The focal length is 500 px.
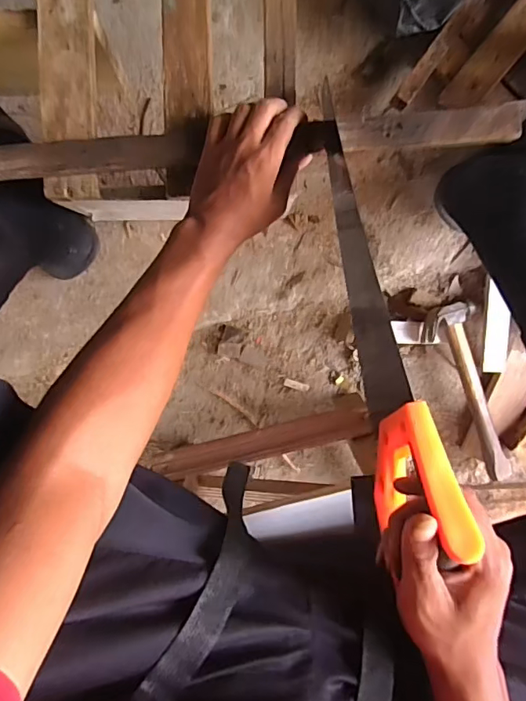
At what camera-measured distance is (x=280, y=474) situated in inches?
29.32

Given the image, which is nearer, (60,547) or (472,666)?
(60,547)

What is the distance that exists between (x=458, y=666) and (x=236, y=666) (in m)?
0.142

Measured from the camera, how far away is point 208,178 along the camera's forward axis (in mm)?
444

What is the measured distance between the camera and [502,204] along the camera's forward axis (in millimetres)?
556

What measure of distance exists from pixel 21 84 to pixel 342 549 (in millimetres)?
635

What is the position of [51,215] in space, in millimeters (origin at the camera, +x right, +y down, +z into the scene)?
(-238, -152, 543)

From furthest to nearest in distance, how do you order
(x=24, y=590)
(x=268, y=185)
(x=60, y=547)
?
(x=268, y=185)
(x=60, y=547)
(x=24, y=590)

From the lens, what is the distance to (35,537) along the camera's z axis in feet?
0.800

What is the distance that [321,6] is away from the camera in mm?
619

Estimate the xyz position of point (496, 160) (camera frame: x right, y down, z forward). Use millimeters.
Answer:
(264, -217, 564)

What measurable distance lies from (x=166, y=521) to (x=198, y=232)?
9.25 inches

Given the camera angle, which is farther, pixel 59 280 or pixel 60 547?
pixel 59 280

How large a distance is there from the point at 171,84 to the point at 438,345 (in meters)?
0.488

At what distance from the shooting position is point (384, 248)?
0.673m

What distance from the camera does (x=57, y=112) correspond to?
18.52 inches

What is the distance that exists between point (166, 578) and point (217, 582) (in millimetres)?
36

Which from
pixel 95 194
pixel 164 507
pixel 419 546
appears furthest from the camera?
pixel 95 194

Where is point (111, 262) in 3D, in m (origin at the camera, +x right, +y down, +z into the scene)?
(-0.206, -0.121, 0.662)

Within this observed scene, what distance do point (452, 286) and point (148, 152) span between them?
44.9cm

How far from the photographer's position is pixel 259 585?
37.2 cm

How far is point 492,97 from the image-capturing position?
62.0 cm

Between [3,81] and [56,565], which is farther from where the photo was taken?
[3,81]
